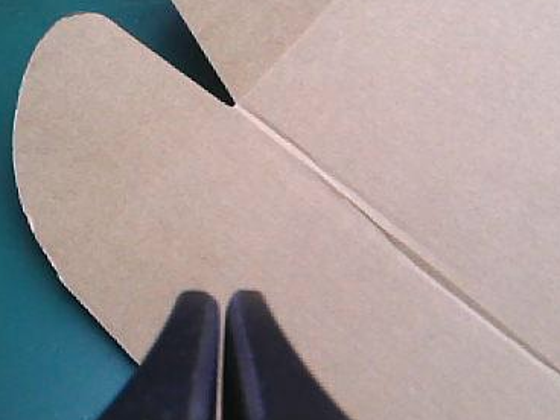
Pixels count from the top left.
Pixel (499, 394) is at a depth of 259mm.
The box at pixel (457, 122) is at a depth of 293mm.
Pixel (87, 79) is at a depth of 322mm.
